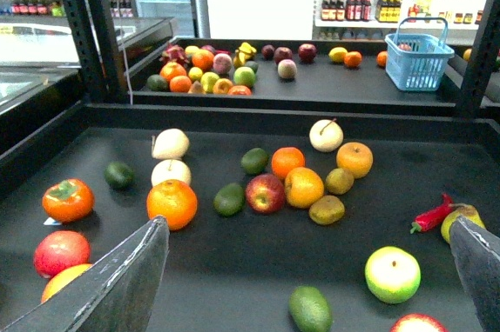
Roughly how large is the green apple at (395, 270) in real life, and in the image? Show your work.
Actual size ≈ 8.6 cm
Edges: (373, 293), (411, 255)
Size in the image = √((411 − 373)² + (293 − 255)²) = 54 px
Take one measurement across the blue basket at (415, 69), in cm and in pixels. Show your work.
Actual size ≈ 26.5 cm
Edges: (388, 54), (453, 54)
Size in the image = 453 − 388 = 65 px
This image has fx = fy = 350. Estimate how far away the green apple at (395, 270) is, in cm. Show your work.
Depth = focal length × actual size ÷ size in the image = 350 × 8.6 ÷ 54 = 55.7 cm
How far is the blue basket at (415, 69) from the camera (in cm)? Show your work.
Depth = focal length × actual size ÷ size in the image = 350 × 26.5 ÷ 65 = 142.7 cm
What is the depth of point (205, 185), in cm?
81.3
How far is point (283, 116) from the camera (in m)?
1.009
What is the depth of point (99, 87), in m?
1.037
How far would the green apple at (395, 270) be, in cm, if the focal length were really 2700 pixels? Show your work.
Depth = focal length × actual size ÷ size in the image = 2700 × 8.6 ÷ 54 = 430.0 cm
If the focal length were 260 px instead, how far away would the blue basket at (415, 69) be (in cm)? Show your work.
Depth = focal length × actual size ÷ size in the image = 260 × 26.5 ÷ 65 = 106.0 cm
